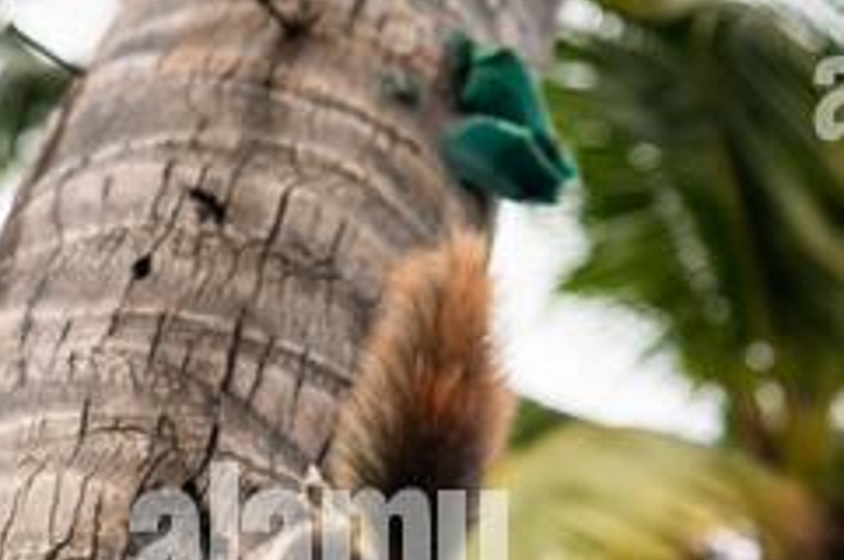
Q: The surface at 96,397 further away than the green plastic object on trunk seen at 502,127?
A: nope
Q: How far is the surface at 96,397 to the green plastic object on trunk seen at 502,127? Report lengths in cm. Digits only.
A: 28.0
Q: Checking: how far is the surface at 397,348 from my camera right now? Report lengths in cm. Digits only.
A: 110.3
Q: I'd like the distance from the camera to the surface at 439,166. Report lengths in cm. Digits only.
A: 121.8
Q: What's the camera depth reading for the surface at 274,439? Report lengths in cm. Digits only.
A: 107.3
